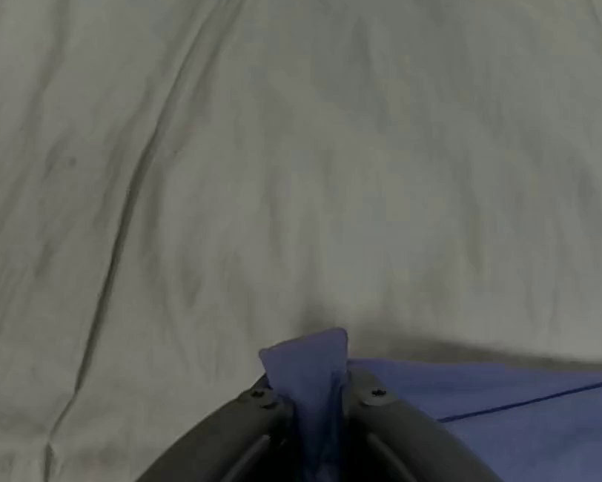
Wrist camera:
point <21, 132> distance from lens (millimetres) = 151
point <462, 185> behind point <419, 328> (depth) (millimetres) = 26
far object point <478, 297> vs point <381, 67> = point <381, 67>
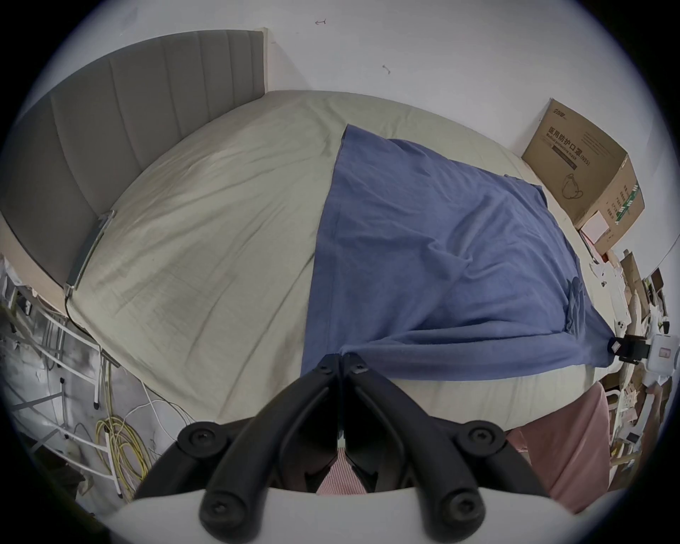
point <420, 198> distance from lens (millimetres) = 266
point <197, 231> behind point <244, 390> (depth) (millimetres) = 72
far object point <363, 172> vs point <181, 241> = point <363, 172>
